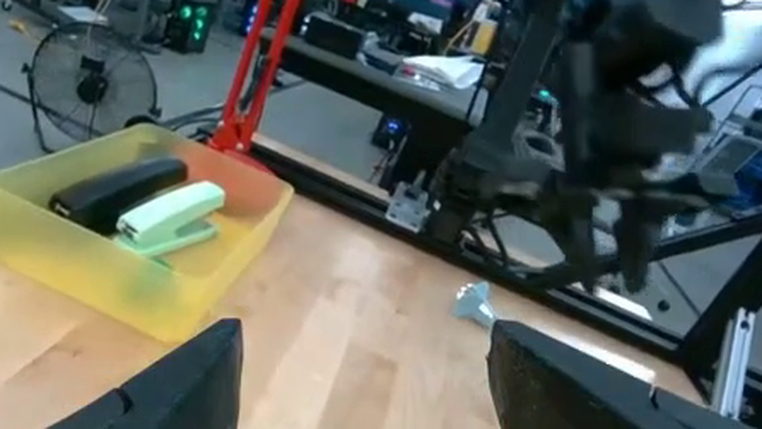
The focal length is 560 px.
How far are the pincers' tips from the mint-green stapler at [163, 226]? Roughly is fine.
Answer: 0.42 m
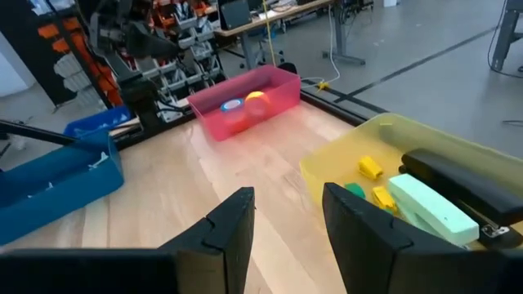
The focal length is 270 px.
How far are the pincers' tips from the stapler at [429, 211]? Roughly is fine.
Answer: 0.26 m
